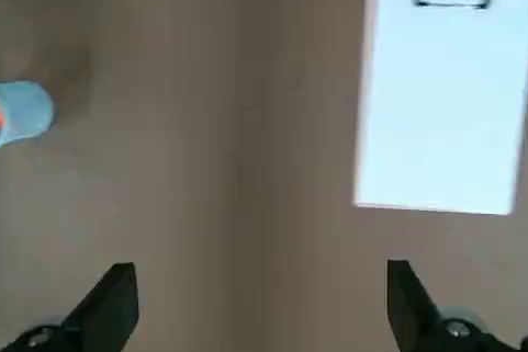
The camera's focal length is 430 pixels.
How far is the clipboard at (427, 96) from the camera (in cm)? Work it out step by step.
True span ≈ 22.4 cm
Edges: (360, 92), (526, 103)
Span in the image = √((526 - 360)² + (103 - 92)²) = 166 px
Depth = focal length · true span / span in the image = 430 · 22.4 / 166 = 58.0 cm
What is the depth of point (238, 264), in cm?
62.6
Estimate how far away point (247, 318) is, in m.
0.635
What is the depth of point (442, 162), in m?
0.589
